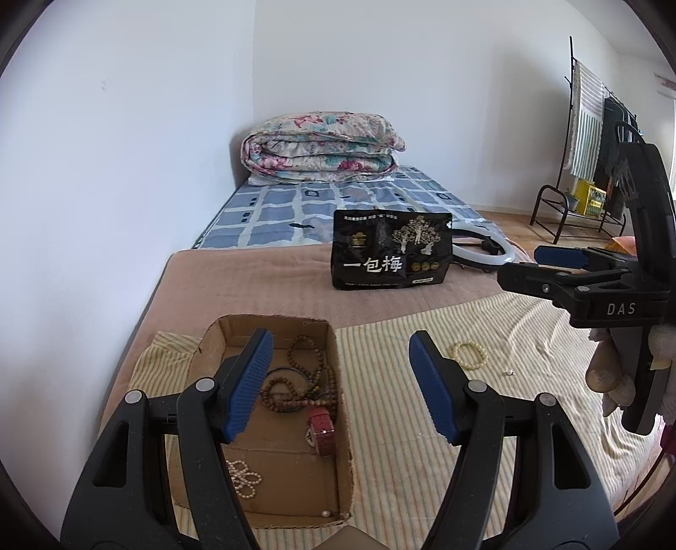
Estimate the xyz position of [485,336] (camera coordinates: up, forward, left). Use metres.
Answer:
(-0.121, 0.392, -0.256)

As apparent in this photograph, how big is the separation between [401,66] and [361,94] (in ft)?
1.123

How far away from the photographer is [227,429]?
63mm

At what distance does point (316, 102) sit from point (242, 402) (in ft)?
5.384

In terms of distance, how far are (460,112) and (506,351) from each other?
5.598 ft

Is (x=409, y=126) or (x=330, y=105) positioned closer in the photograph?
(x=330, y=105)

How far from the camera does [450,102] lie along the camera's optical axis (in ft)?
4.556

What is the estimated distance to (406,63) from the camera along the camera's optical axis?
1232 mm

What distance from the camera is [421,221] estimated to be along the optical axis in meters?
0.468

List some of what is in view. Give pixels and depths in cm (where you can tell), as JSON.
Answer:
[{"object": "pearl bracelet", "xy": [245, 477]}, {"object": "loose pearl", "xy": [325, 514]}, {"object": "cardboard box", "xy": [210, 343], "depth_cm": 31.2}, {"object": "clothes rack", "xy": [588, 140]}, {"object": "cream bead bracelet", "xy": [469, 354]}, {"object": "striped cloth", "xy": [422, 464], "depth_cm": 22.7}]

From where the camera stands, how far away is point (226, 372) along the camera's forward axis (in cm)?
8.6

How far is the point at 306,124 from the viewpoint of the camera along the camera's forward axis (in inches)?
39.14

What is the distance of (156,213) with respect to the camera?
1.556ft

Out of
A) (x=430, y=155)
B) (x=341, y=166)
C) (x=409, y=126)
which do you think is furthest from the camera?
(x=430, y=155)

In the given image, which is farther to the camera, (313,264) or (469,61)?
(469,61)

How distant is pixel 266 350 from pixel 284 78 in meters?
1.642

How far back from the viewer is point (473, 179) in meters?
1.717

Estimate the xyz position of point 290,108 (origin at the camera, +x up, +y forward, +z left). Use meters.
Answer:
(0.957, 1.348, 0.290)
